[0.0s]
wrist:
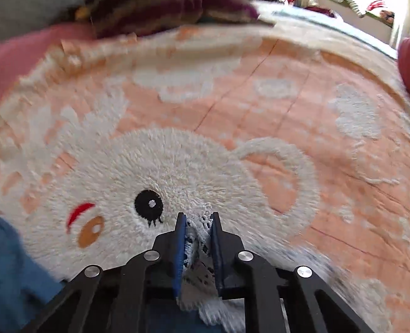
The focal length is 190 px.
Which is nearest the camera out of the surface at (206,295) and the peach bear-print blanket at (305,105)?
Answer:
The surface at (206,295).
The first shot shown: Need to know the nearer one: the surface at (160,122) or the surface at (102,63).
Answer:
The surface at (160,122).
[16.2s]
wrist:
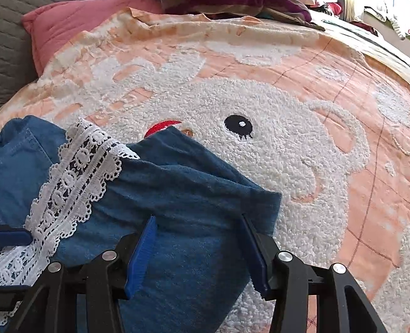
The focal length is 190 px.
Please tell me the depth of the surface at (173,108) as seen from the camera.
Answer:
0.208 meters.
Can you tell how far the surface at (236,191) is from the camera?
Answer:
0.117 meters.
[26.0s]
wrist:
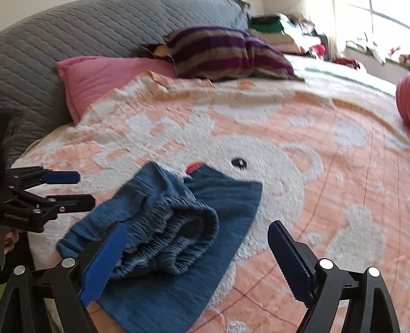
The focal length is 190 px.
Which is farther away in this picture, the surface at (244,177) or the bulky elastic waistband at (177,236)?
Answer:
The surface at (244,177).
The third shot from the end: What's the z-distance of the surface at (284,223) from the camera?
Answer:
0.146 meters.
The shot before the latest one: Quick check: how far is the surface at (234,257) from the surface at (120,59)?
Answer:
0.422 meters.
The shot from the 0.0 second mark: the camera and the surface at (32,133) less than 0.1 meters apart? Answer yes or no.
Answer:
No.
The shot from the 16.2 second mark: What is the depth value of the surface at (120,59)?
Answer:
0.342 meters.
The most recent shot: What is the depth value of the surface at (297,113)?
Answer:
0.463 meters.
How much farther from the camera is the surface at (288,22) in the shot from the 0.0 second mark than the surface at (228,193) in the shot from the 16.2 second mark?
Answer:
0.431 meters.
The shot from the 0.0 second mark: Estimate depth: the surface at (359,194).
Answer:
0.150 meters.
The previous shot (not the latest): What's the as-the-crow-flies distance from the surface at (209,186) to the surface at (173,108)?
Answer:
0.124 meters.
